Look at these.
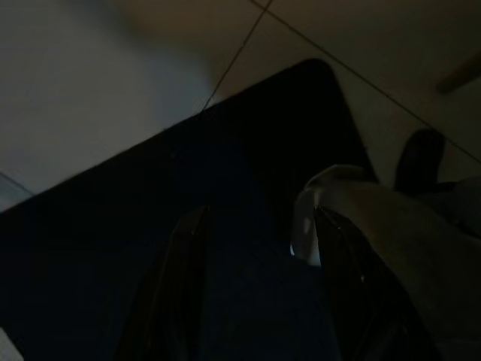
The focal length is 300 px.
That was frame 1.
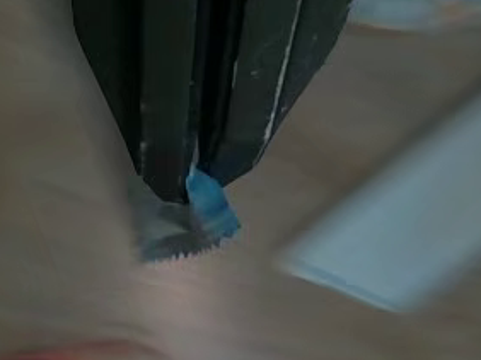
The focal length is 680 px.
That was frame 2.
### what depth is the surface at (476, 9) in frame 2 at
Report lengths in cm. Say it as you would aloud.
thirty centimetres

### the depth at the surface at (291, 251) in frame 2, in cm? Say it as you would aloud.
thirty-nine centimetres

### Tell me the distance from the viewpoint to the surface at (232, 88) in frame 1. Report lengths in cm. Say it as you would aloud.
fifty-nine centimetres

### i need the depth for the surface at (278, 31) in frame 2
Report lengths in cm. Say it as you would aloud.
eight centimetres

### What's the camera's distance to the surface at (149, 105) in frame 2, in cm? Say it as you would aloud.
eight centimetres

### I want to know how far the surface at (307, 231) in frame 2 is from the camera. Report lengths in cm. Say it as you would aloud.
thirty-eight centimetres

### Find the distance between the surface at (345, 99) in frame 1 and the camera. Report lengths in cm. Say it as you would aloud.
fifty-seven centimetres

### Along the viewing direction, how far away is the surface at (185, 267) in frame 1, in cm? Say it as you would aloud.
seven centimetres

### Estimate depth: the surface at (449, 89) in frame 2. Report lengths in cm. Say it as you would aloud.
thirty-three centimetres

